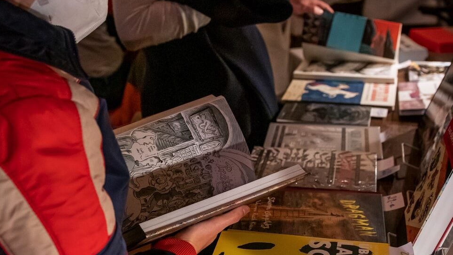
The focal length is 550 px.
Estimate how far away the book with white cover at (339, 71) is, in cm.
183.5
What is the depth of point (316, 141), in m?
1.39
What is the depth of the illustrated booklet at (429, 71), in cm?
185.1
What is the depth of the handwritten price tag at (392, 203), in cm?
111.0
